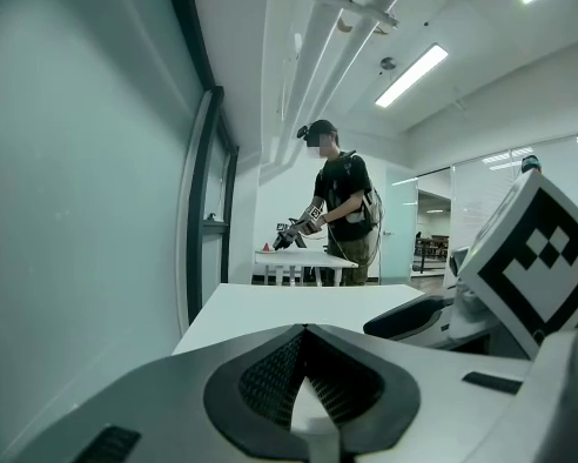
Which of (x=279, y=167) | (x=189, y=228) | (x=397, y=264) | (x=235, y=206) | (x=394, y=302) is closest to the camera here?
(x=394, y=302)

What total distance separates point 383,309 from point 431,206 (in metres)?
4.446

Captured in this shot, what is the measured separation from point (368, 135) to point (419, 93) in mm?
1269

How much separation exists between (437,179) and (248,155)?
3.850 meters

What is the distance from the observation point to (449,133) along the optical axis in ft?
7.418

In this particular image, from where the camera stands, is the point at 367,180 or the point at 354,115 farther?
the point at 354,115

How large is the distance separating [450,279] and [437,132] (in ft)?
9.141

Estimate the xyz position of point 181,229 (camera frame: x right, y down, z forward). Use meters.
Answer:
(-0.596, -0.014, 0.920)

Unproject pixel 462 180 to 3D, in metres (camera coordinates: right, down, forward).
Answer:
(2.891, -0.920, 2.157)

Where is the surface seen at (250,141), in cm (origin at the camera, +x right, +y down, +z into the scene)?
(-39.4, -90.6, 169.4)

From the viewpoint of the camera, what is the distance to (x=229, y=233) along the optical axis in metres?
1.902

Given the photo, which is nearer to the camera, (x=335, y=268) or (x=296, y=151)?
(x=335, y=268)

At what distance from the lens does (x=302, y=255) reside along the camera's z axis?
4.084ft

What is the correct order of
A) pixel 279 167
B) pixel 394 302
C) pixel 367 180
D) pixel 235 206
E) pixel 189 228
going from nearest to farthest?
1. pixel 394 302
2. pixel 189 228
3. pixel 367 180
4. pixel 235 206
5. pixel 279 167

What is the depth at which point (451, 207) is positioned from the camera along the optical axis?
2.382 m

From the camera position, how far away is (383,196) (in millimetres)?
3197

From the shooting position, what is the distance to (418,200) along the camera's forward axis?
3394mm

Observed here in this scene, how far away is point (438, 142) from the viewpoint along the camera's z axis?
2.521m

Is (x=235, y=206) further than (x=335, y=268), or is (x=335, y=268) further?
(x=235, y=206)

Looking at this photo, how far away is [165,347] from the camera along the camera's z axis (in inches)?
28.63

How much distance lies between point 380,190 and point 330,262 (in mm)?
2843

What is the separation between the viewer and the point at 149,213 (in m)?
0.655

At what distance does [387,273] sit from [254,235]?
2.860m
